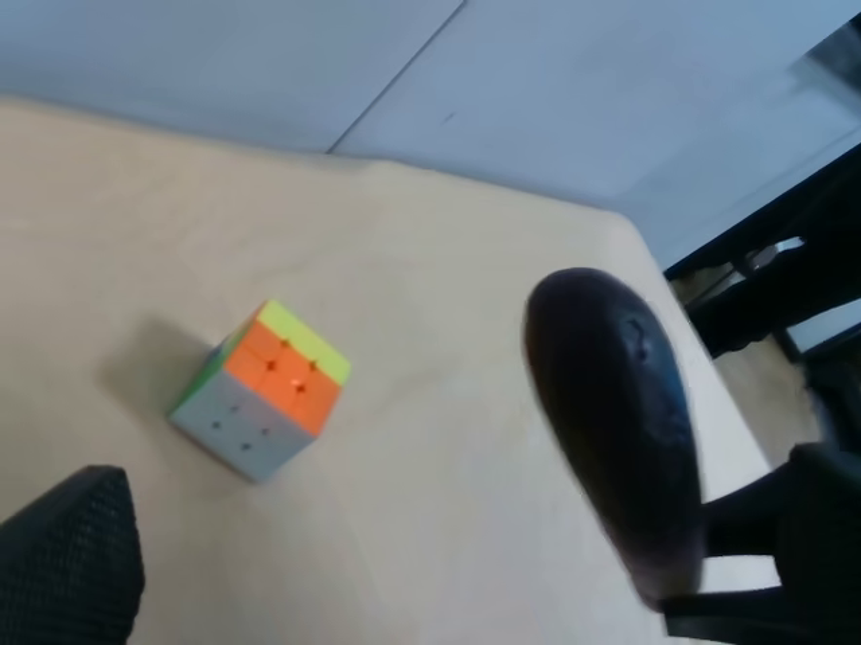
the puzzle cube seen at (x=258, y=403) lateral offset from jaws	Left by 0.081 metres.
gap fingertips the eggplant seen at (x=599, y=350)	0.115 metres.
the puzzle cube seen at (x=258, y=403) range from camera	0.374 metres.
